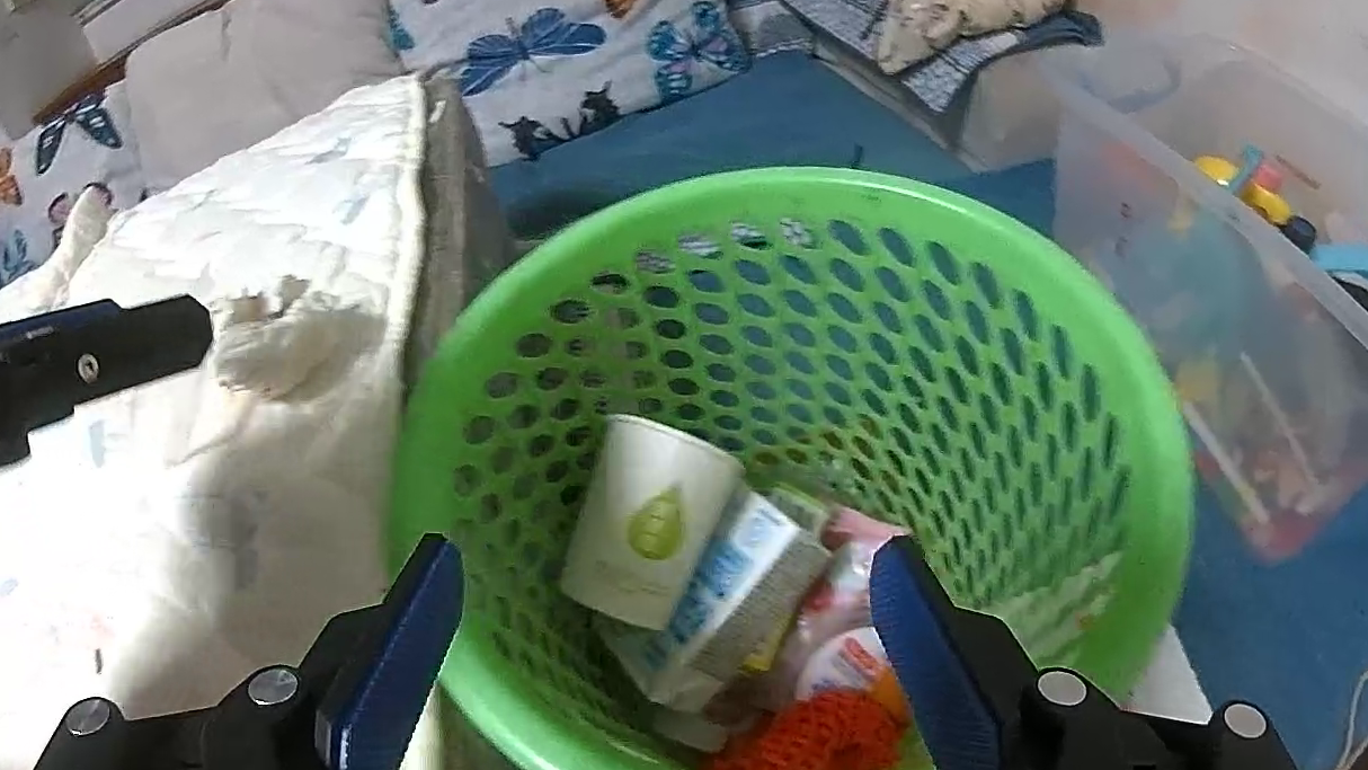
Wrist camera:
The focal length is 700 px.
> in the photo, does the white paper cup have to go down or up to get to the green basket located at (888, 343)?
A) down
B) up
B)
> Getting the white paper cup to the green basket located at (888, 343) means moving it which way on screen, right or left?
A) right
B) left
A)
> Is the white paper cup too wide for fingers limited to a 2cm opening?
A) No
B) Yes
B)
